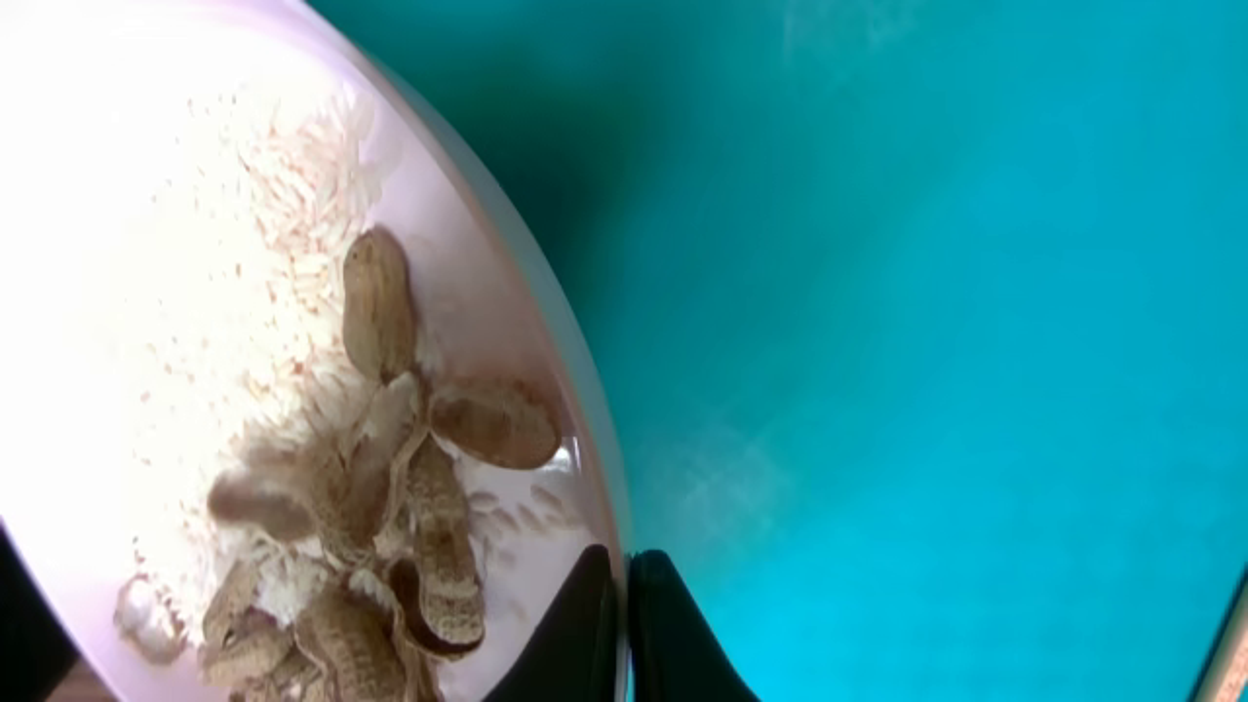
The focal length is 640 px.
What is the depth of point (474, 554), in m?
0.126
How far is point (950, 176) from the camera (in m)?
0.137
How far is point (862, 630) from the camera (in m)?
0.185
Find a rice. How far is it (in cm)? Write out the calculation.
Location: (227, 338)
Endpoints: (117, 355), (353, 369)
Apparent size = √((353 − 117)² + (369 − 355)²) = 236 px
True size ≈ 4.1 cm
Distance from the camera = focal length × true size / apparent size = 640 × 4.1 / 236 = 11.1 cm
